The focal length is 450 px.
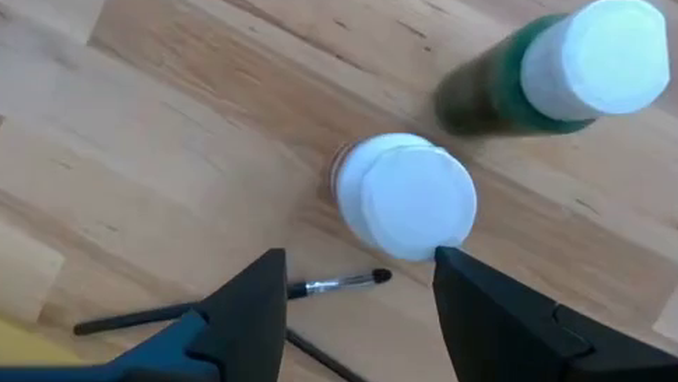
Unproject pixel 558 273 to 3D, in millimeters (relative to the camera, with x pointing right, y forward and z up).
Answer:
(104, 216, -39)

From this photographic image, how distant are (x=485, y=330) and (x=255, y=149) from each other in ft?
0.48

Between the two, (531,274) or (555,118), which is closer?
(555,118)

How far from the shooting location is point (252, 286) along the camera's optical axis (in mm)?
81

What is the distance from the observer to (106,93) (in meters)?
0.20

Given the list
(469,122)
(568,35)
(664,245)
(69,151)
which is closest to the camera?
(568,35)

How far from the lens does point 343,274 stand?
210 mm

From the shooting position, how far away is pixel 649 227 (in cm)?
21.8

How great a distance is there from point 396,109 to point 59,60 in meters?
0.15

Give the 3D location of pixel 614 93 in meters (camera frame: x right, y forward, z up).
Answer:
(0.064, 0.105, 0.023)

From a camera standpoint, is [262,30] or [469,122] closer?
[469,122]

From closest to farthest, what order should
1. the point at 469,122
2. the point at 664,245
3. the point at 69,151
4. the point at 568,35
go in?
the point at 568,35, the point at 469,122, the point at 69,151, the point at 664,245

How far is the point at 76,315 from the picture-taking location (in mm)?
204

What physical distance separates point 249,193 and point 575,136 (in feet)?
0.50

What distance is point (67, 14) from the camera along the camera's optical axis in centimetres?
19.3

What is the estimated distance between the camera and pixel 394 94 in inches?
8.04

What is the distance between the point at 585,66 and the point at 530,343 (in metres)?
0.07

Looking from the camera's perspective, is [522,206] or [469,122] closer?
[469,122]

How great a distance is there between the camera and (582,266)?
217mm

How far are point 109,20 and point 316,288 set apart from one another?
15.1cm

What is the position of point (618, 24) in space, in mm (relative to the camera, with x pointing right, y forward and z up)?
(64, 104, 38)

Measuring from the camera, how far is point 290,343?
0.21 m

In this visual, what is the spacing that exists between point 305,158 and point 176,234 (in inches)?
2.68
